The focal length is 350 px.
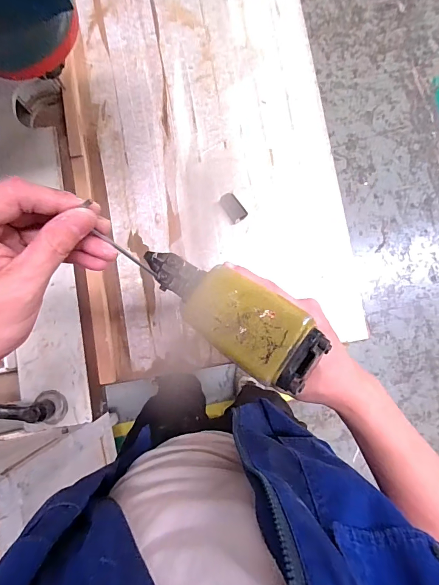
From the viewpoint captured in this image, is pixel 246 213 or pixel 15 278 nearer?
pixel 15 278

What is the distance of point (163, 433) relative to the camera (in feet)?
1.657

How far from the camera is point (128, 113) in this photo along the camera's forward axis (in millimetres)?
532

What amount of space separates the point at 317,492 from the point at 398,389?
1.297 metres

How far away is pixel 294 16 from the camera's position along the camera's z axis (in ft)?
1.770

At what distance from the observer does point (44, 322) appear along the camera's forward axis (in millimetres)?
453

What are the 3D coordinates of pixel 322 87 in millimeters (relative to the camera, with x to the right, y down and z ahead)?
(431, -856, 1460)

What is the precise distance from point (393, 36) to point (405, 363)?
53.73 inches

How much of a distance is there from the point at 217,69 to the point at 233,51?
0.123 ft

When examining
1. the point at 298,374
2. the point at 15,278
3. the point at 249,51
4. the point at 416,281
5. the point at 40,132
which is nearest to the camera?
the point at 15,278

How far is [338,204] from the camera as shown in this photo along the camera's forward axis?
509 millimetres

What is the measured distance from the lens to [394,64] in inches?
58.00

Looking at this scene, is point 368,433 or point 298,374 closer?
point 298,374

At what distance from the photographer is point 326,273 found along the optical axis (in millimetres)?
501

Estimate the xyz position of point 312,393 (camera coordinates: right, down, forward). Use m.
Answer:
(0.080, 0.087, 0.299)

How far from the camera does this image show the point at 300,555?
18.8cm

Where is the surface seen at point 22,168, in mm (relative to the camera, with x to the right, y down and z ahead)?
(-266, -167, 470)

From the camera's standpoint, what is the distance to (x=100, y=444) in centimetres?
120.7

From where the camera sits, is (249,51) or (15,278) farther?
(249,51)

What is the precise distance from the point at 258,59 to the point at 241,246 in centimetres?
29.2

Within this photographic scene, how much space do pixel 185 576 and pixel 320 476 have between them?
0.116m

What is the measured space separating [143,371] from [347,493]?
323 mm

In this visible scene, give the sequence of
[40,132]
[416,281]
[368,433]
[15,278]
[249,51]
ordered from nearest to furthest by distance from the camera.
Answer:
[15,278] < [368,433] < [40,132] < [249,51] < [416,281]
